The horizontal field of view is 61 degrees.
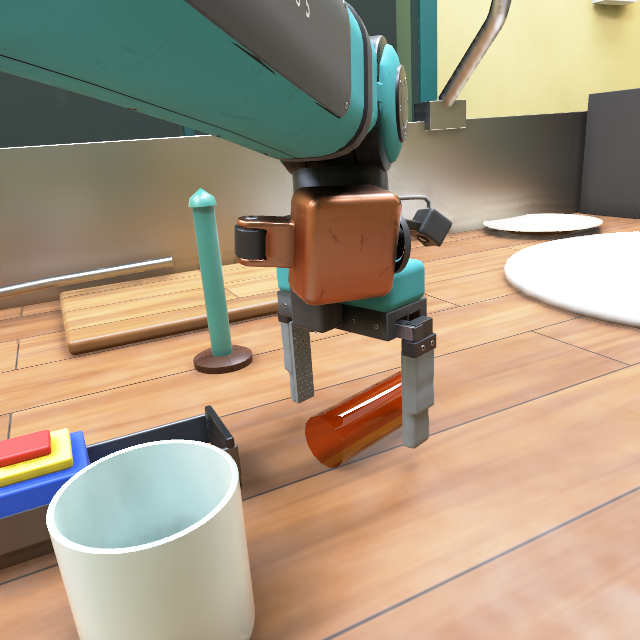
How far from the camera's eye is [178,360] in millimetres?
651

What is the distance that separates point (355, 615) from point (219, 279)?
390 mm

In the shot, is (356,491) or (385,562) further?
(356,491)

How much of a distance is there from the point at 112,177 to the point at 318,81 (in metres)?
0.838

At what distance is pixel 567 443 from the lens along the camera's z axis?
0.426 metres

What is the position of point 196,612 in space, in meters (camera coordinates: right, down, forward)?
(-0.053, 0.126, 0.237)

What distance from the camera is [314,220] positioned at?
30.9 cm

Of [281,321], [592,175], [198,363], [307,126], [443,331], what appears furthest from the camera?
[592,175]

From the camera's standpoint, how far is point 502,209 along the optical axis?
136.7 cm

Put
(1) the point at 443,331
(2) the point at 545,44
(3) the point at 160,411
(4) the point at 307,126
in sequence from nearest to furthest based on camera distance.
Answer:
1. (4) the point at 307,126
2. (3) the point at 160,411
3. (1) the point at 443,331
4. (2) the point at 545,44

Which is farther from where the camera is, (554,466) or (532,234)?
(532,234)

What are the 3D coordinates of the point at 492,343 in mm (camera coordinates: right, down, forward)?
(200, 27, 634)

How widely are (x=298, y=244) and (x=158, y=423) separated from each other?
26.4 centimetres

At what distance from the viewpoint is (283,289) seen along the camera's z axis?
428 mm

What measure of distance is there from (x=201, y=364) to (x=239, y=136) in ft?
1.366

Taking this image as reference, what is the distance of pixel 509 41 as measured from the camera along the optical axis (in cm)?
183.6

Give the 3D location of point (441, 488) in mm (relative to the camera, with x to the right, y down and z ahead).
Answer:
(85, 118, 383)

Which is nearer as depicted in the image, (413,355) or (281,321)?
(413,355)

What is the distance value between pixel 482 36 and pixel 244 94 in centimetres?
105.2

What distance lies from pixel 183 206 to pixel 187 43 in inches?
36.46

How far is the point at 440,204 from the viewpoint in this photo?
1.279 meters

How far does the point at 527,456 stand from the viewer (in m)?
0.413

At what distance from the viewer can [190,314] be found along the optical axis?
0.752 metres
